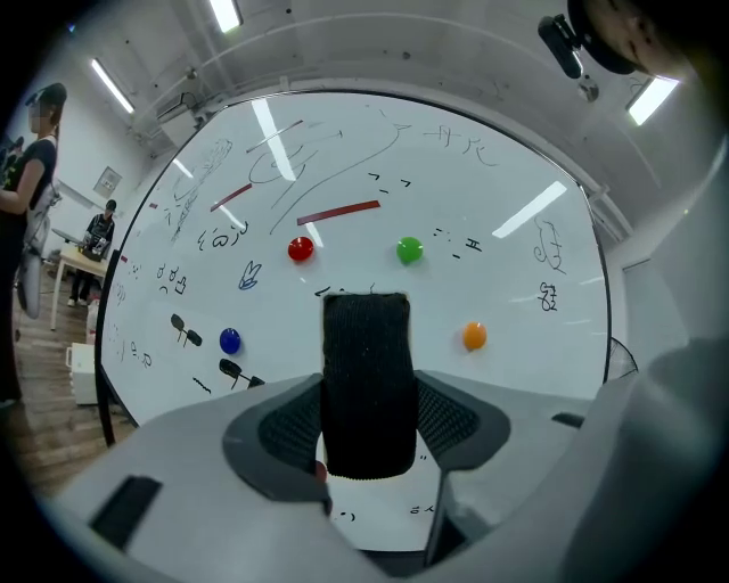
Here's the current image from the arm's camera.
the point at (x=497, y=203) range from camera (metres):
0.21
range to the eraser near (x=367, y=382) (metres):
0.08
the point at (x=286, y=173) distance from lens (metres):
0.22
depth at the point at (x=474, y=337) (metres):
0.16
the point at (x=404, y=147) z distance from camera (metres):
0.24
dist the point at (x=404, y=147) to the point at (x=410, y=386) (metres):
0.33
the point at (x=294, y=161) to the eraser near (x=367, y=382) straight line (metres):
0.32
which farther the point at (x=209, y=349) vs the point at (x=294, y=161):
point at (x=294, y=161)
